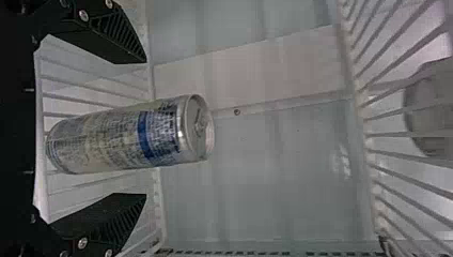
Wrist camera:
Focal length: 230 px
In real life, the can near (114, 133) is about 13.9 cm long.
The estimated width of the can near (114, 133) is 5.0 cm.
